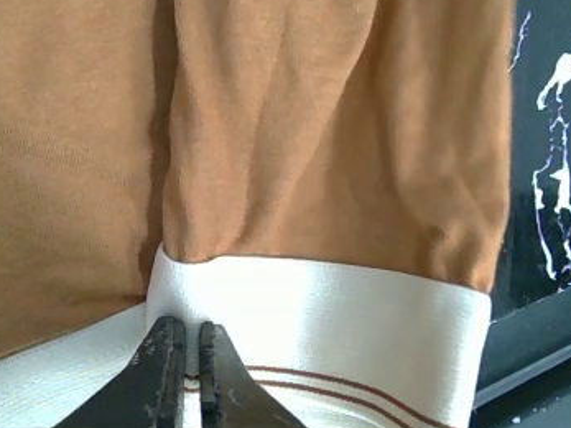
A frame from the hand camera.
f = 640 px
The offset in depth of the pale waistband @ [333, 334] relative to the spot at [127, 371] is 0.061 m.
Checking the spot at [120, 158] against the spot at [519, 242], the one with less depth is the spot at [120, 158].
Between the pale waistband @ [333, 334] and the spot at [127, 371], the distance is 0.072 m.
The range from the camera to the spot at [99, 18] is 0.131 m.
In camera coordinates, the spot at [382, 5] has a depth of 0.161 m.
The distance between the lens and the spot at [468, 333] is 0.166 m.
